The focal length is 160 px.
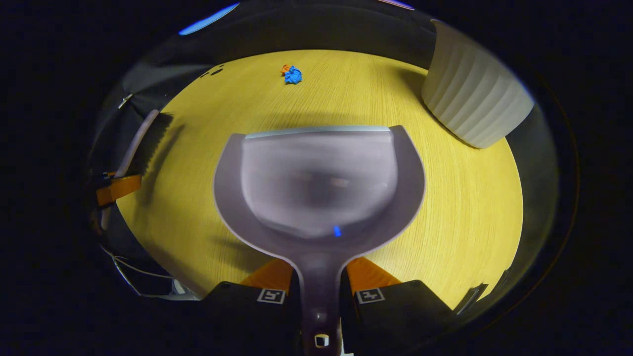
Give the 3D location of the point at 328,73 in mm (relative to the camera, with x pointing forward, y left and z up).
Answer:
(250, -23, 250)

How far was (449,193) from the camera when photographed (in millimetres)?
146

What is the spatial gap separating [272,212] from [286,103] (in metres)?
0.19

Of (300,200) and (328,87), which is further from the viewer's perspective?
(328,87)

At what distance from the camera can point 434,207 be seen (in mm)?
142

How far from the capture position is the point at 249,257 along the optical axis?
0.14 meters

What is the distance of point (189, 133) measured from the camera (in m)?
0.22

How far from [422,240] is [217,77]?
637 mm

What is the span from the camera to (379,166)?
16.0 centimetres

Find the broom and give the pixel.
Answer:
[143,140]

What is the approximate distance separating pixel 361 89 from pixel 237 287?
32.2 centimetres

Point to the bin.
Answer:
[473,94]

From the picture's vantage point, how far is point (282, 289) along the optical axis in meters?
0.07

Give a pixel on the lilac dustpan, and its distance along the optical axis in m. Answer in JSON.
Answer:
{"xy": [321, 183], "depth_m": 0.161}

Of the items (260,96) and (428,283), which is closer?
(428,283)

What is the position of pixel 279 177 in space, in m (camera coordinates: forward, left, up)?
(0.166, 0.040, 0.006)

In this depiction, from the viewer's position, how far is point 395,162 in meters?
0.16

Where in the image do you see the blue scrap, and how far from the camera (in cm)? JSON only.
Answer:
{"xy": [293, 75], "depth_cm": 22.8}

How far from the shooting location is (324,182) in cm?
16.1

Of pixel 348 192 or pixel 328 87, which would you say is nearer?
pixel 348 192

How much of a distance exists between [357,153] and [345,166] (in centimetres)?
2.2
